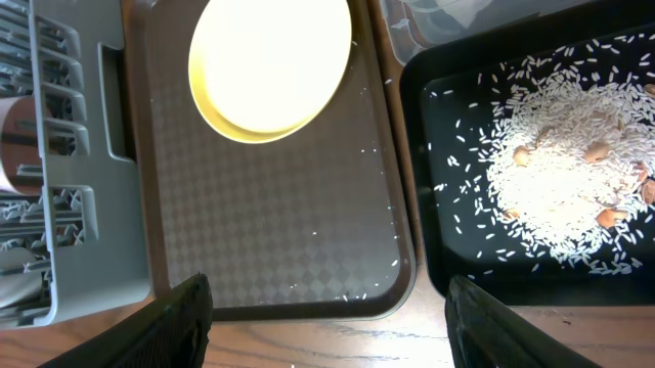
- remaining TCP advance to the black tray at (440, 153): 18.6 cm.
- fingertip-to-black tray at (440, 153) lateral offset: Right: 9.4 cm.
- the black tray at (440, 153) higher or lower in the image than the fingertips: Higher.
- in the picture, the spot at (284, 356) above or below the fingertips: Below.
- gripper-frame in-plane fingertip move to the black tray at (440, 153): Right: 9.4 cm and down: 2.0 cm.
